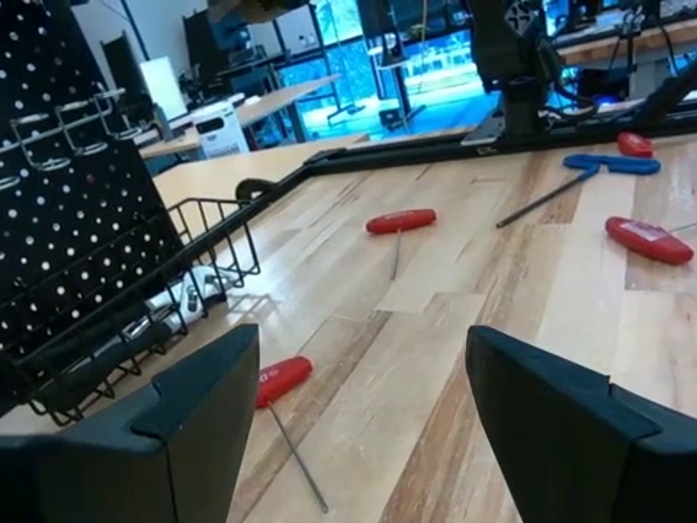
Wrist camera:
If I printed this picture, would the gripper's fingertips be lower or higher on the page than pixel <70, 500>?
higher

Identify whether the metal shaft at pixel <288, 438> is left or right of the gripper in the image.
left

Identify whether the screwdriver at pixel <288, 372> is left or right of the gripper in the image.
left

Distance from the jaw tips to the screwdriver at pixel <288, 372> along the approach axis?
~7.7 inches

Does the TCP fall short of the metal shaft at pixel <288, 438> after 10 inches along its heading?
no

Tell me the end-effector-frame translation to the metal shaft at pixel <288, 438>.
1.2 inches left, 5.9 inches down, 5.8 inches forward

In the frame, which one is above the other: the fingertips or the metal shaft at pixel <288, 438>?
the fingertips

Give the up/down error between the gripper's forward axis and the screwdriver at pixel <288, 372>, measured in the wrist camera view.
5.2 inches down

